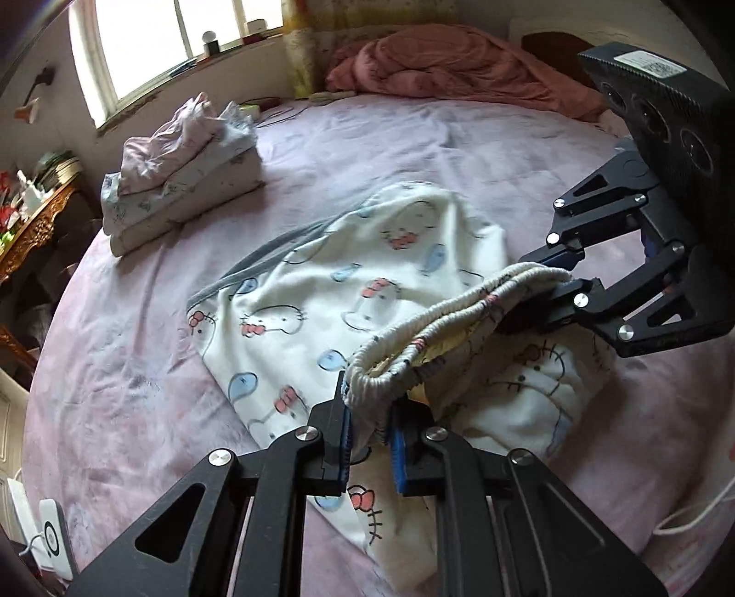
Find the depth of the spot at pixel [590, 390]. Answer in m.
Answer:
0.117 metres.
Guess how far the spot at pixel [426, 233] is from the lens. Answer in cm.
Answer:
23.3 centimetres.
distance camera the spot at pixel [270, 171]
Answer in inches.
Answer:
16.8 inches.
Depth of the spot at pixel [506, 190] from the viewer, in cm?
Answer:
30.8 centimetres.
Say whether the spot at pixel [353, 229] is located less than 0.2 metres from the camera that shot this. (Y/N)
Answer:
N.
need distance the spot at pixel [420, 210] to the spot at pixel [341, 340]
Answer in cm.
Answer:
13.3 centimetres.
